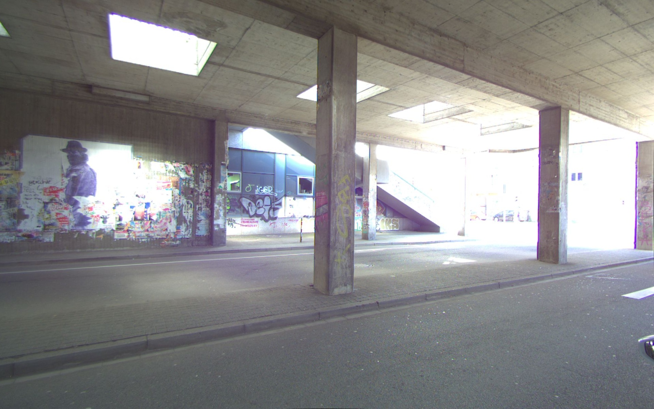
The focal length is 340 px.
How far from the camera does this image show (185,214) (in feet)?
39.1

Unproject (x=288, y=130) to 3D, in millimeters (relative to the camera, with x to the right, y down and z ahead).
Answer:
(-1727, -3074, 14081)

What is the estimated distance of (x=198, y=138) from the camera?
1207 centimetres

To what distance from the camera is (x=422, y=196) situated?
66.8ft

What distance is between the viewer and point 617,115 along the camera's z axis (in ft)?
36.2

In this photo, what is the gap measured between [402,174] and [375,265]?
14453mm

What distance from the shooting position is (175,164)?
1171cm

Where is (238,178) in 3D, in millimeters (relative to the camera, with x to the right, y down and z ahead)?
(-4428, -1323, 16300)

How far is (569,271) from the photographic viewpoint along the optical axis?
8056 mm

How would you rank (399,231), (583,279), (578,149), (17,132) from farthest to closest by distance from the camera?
(578,149) → (399,231) → (17,132) → (583,279)

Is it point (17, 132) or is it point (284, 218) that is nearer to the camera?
point (17, 132)

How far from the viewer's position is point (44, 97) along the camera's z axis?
986 centimetres

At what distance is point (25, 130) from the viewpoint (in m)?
9.65

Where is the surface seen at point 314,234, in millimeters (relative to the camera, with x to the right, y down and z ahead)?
(-253, 428, 5497)

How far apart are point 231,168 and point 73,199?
686 cm

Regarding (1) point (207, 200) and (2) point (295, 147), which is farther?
(2) point (295, 147)

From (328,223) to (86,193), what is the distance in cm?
918

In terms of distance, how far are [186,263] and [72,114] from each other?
604cm

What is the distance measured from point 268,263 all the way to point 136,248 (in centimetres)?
502

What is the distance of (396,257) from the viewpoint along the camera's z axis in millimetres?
9931

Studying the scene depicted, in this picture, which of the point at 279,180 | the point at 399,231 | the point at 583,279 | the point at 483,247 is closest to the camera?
the point at 583,279

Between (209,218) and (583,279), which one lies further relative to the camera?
(209,218)

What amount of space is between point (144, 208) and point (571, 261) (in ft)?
42.4
